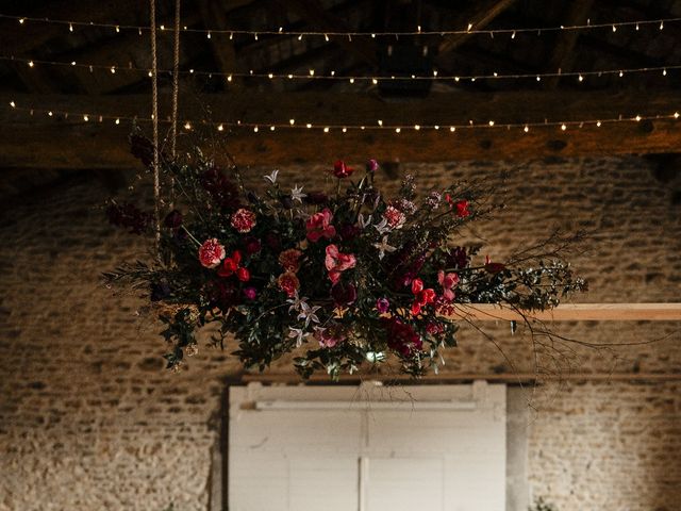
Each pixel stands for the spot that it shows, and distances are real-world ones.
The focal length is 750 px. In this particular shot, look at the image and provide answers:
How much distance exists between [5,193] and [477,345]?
4.17 m

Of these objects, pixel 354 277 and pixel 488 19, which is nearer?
pixel 354 277

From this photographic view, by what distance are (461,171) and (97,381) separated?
11.7ft

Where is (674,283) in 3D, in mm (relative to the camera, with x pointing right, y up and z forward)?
(2709, -229, 6105)

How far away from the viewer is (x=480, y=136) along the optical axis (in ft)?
14.7

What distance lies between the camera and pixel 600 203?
625 centimetres

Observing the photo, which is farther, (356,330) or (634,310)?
(634,310)

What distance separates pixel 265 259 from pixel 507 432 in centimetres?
432

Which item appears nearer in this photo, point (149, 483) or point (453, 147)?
point (453, 147)

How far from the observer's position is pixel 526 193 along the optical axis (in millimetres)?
6316

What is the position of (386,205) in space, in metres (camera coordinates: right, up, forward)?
(0.15, 0.16, 2.44)

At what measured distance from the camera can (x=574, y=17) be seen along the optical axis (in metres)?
4.79

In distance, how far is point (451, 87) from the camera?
266 inches

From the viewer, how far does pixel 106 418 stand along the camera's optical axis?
636 centimetres

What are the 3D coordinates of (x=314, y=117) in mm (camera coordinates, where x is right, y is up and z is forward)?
(-158, 838, 4570)

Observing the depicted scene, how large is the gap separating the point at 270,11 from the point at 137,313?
11.5ft

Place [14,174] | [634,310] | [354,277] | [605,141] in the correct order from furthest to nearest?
[14,174], [605,141], [634,310], [354,277]

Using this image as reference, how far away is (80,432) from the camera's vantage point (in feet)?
20.8

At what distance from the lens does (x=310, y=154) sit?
4.61 metres

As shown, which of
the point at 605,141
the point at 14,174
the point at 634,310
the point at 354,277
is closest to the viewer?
the point at 354,277

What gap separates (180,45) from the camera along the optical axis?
17.0 ft

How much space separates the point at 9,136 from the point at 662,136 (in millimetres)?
3879

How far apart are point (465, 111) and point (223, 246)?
2.62 metres
